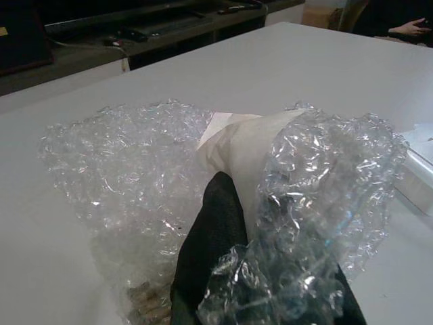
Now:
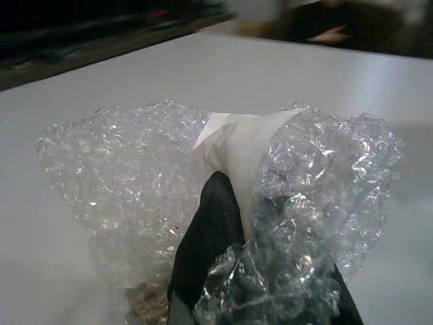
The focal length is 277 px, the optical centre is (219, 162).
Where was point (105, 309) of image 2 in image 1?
hidden
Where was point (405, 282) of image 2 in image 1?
out of view
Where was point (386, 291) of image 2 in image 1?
out of view
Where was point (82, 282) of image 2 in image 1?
hidden
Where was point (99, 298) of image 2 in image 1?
hidden
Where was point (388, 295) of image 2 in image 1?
out of view
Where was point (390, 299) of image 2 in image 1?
out of view
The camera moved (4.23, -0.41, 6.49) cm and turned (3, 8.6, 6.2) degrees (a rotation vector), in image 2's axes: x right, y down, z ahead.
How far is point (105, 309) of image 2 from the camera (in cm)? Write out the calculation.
In image 1: hidden, so can't triangulate
Depth by eye: about 16.9 cm
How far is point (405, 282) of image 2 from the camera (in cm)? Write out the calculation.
In image 1: out of view, so can't triangulate
Depth by eye: about 19.2 cm
